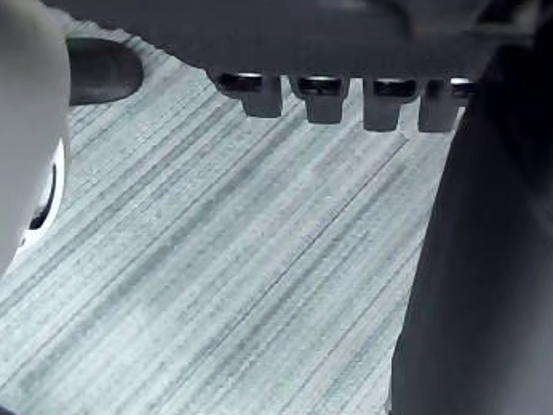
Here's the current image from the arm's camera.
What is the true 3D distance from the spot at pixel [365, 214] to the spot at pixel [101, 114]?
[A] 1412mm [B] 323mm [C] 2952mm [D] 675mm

[B]

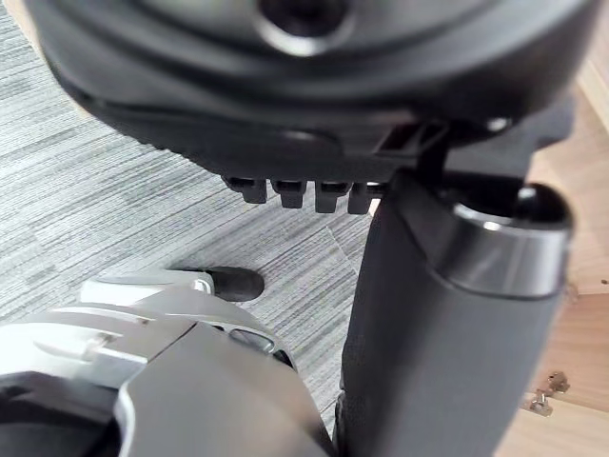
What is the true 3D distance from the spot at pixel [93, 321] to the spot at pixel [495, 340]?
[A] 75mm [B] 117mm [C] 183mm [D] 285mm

[B]

